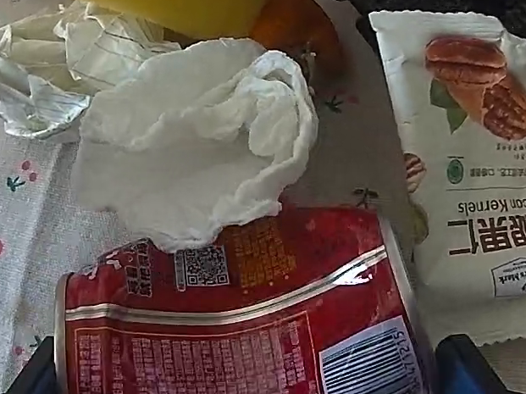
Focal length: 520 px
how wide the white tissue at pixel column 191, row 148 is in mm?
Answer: Approximately 62 millimetres.
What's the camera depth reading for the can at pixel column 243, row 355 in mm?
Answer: Approximately 109 millimetres.
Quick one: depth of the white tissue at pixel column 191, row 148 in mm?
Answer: Approximately 118 millimetres.
